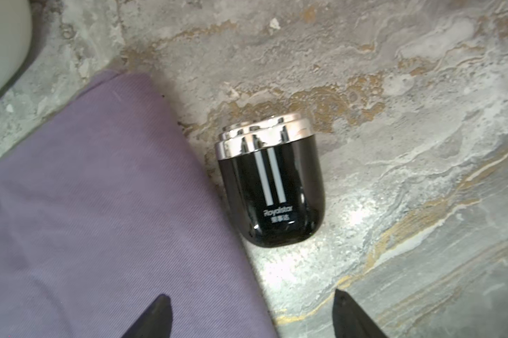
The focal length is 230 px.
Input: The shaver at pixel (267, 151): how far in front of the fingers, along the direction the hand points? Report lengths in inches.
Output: 2.1in.
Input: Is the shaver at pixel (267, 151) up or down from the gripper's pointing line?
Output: Up.
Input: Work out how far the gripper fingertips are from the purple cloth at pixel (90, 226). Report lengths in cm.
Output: 12.4cm.
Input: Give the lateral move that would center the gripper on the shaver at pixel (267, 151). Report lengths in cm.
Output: Right by 1.1cm.
